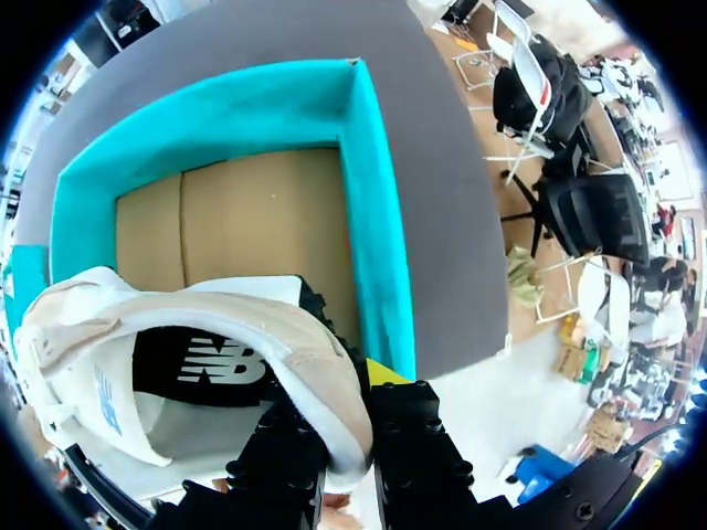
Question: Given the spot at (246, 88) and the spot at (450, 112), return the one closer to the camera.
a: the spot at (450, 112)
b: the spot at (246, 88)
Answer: b

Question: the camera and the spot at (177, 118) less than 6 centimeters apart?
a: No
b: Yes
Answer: a

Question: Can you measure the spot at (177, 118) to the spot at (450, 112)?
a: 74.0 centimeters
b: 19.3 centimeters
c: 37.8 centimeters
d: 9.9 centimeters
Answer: c

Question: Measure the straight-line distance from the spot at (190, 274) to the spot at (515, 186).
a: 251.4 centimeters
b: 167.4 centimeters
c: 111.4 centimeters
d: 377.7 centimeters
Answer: b

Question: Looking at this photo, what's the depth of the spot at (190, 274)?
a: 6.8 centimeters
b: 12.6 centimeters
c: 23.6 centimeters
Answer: c

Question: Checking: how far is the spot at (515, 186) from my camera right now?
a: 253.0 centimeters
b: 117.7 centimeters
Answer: b

